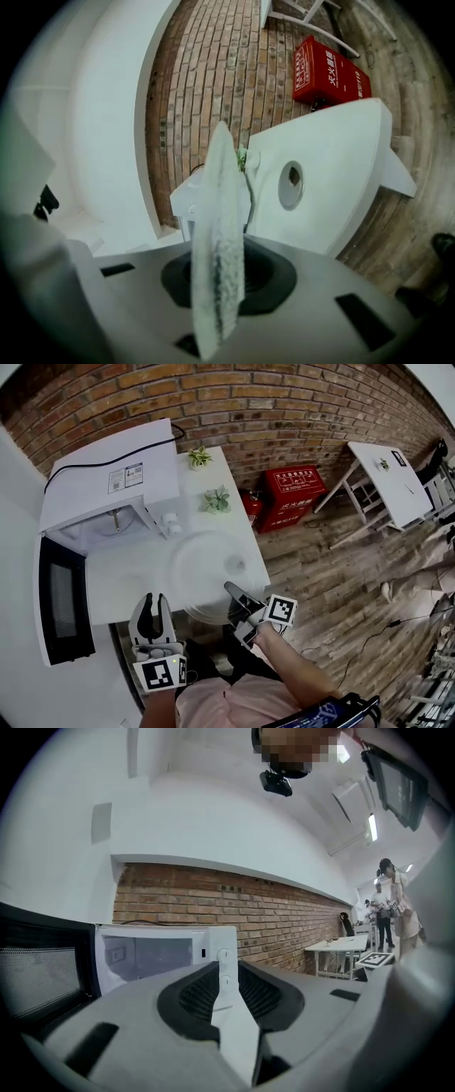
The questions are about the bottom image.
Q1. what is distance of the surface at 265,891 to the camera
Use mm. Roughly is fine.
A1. Roughly 948mm

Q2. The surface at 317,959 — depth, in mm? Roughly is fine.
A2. Roughly 873mm

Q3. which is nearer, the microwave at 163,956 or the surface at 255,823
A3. The microwave at 163,956

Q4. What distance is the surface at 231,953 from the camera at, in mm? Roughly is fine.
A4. Roughly 283mm

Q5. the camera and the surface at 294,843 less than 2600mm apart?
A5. Yes

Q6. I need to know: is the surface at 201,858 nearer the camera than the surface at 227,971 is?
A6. No

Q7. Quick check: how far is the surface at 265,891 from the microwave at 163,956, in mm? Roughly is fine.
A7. Roughly 918mm

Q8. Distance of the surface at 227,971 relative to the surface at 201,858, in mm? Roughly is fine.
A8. Roughly 607mm

